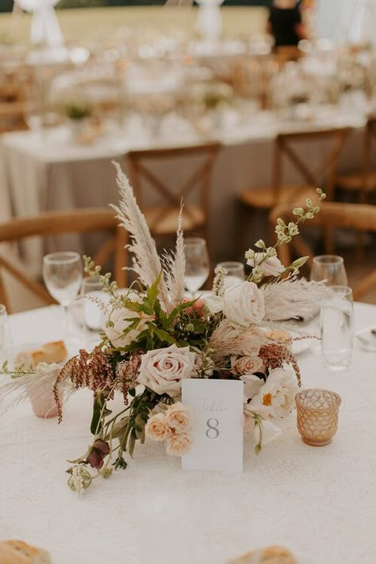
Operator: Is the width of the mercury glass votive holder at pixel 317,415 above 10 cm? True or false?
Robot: false
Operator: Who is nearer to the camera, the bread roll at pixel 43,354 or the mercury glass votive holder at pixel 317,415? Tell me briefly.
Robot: The mercury glass votive holder is nearer the lens.
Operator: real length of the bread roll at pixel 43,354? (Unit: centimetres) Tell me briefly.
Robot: Best guess, 10 cm.
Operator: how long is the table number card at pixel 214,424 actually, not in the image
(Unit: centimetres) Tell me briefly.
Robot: That's around 14 cm.
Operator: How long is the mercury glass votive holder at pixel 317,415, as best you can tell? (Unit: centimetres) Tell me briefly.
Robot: I'd say 9 cm.
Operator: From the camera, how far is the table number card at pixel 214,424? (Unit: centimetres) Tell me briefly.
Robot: Estimated at 177 cm.
